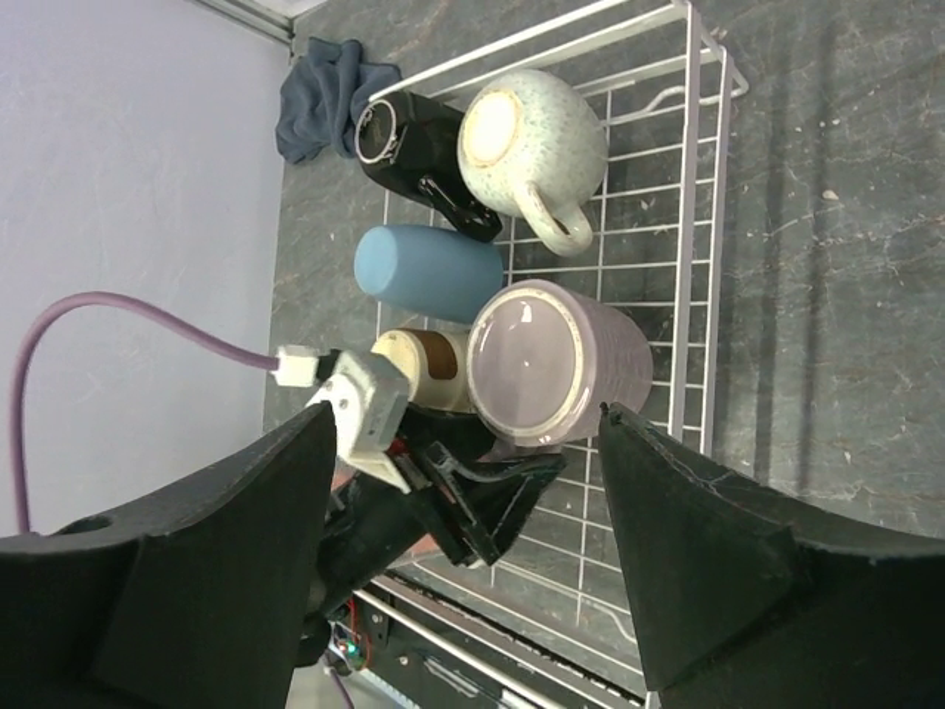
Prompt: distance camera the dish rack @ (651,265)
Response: 16.9 inches

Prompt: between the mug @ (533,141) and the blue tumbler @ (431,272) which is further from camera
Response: The blue tumbler

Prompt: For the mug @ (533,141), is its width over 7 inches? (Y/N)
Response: N

